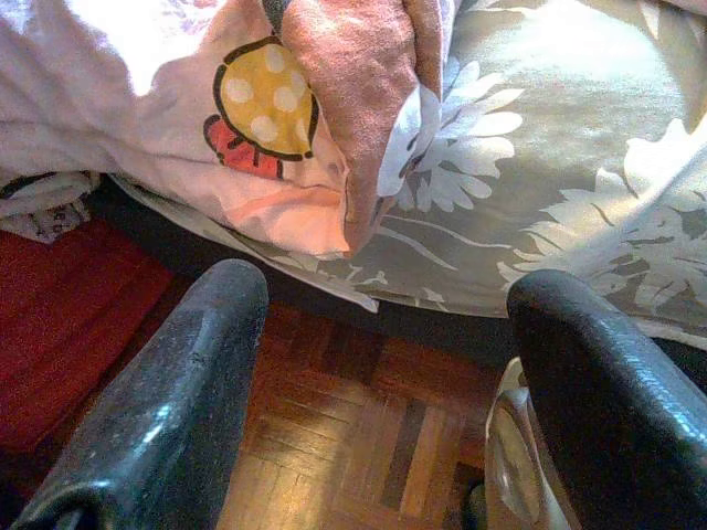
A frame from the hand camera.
<question>Compared with the wooden floor at (333, 443), is the spot at (355, 69) closer to the camera?</question>
<answer>Yes</answer>
<question>Estimate how far the wooden floor at (333, 443) lies from the spot at (524, 167) in the physical scene. I need it in cm. Number only.</question>
<answer>45.4</answer>
<question>Could you work out the distance between the spot at (435, 197) and the spot at (104, 228) (cm)? Number only.</question>
<answer>48.9</answer>
<question>Which has more distance from the camera: the spot at (601, 147) or the spot at (70, 390)?</question>
<answer>spot at (70, 390)</answer>
<question>Tell me the distance between the camera and the spot at (360, 88). I need it in cm. Number only.</question>
<answer>16.4</answer>
<question>Calculate the distance from the spot at (355, 69) to the spot at (70, 390). I need it in cm. Number only.</question>
<answer>63.5</answer>
<question>what is distance of the spot at (524, 167) to the camera
I need it in cm. Number only.</question>
<answer>24.1</answer>
